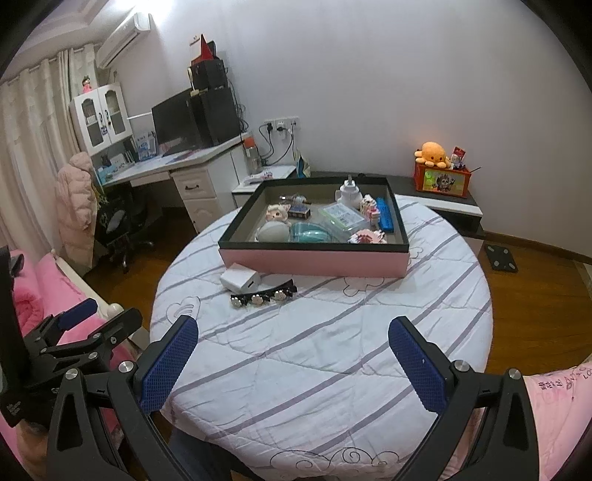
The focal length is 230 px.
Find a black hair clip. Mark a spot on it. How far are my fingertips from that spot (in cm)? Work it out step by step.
Where the fingertips would meet: pixel (293, 316), depth ≈ 12.9 cm
Black hair clip: pixel (284, 291), depth ≈ 30.4 cm
Ahead = object depth - fingertip depth = 30.4 - 12.9 = 17.5 cm
Right of the fingertips ≈ -1.0 cm
Down from the fingertips ≈ 1.4 cm
Straight-line distance = sqrt(ahead^2 + right^2 + down^2) = sqrt(17.5^2 + (-1.0)^2 + 1.4^2) = 17.6 cm
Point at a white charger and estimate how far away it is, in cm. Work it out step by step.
Pixel: (239, 279)
Edges: (232, 292), (247, 268)
Size in the image = sqrt((247 - 232)^2 + (292 - 268)^2) = 28 px
Actual size ≈ 4.2 cm
Distance = focal length * actual size / size in the image = 230 * 4.2 / 28 = 34.5 cm
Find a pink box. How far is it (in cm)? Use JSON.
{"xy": [337, 259], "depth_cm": 30.5}
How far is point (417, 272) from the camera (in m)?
0.299
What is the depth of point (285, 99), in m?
1.208
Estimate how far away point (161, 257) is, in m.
1.695
